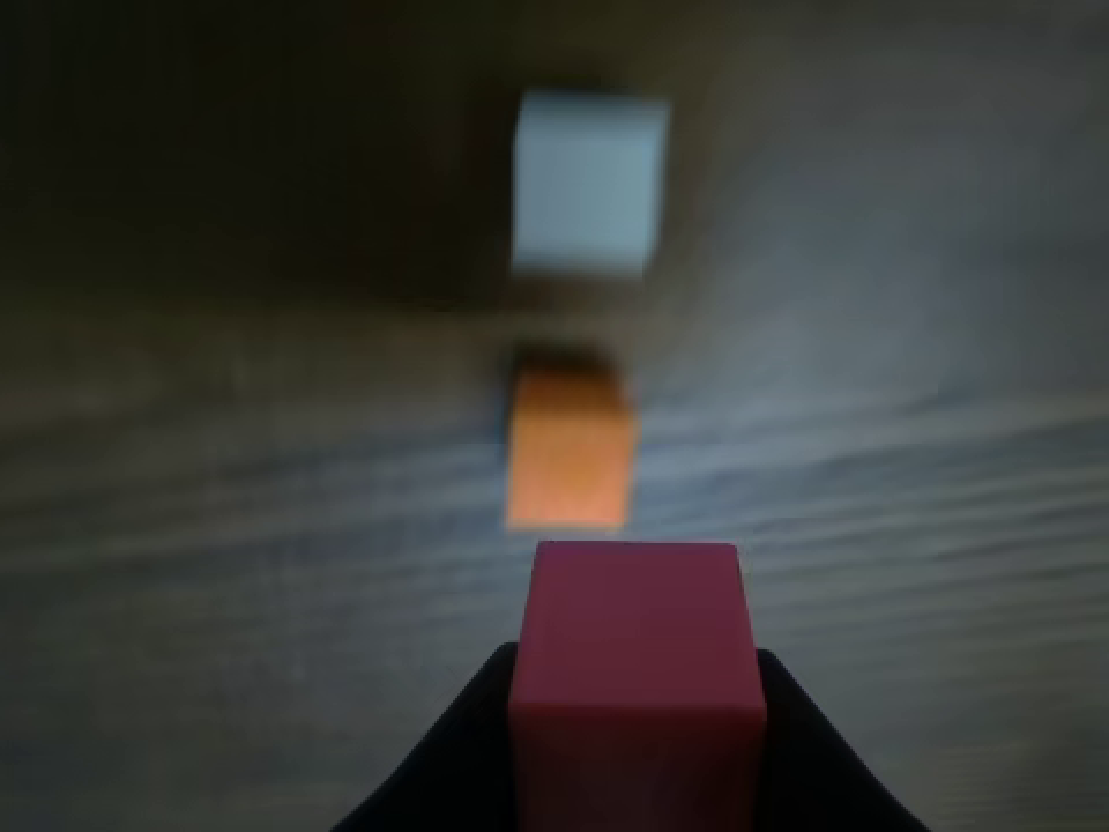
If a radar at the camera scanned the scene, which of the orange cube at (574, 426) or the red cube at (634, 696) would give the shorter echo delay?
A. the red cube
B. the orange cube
A.
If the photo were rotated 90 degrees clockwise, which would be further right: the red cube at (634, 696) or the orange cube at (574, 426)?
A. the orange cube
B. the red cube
A.
